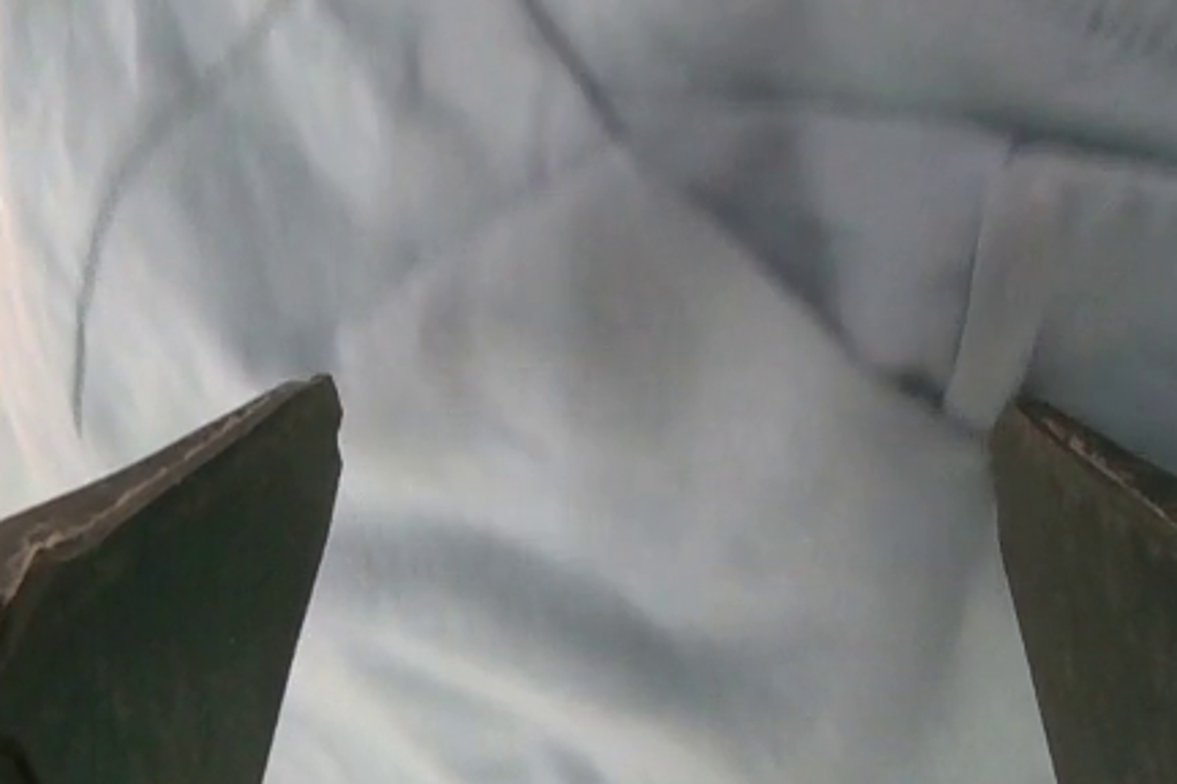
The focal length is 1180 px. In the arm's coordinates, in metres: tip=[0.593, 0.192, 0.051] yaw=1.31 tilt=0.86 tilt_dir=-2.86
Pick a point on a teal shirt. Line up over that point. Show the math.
Teal shirt: pixel (707, 69)
Spot straight below the gripper: (748, 378)
Offset right in the image ≈ -0.007 m
Offset up in the image ≈ 0.044 m
Image right, in the arm's axes = (cos(yaw), sin(yaw)) = (cos(1.31), sin(1.31)) = (0.258, 0.966)
Image up, in the arm's axes = (-sin(yaw), cos(yaw)) = (-0.966, 0.258)
Move = offset right · image right + offset up · image up = -0.007 · (0.258, 0.966) + 0.044 · (-0.966, 0.258) = (-0.044, 0.005) m
New position = tip + move = (0.593, 0.192) + (-0.044, 0.005) = (0.549, 0.197) m
Length of the move = √((-0.044)² + 0.005²) = 0.044 m
Lined up before moving (within 0.02 m)? 0.044 ≥ 0.02, so no
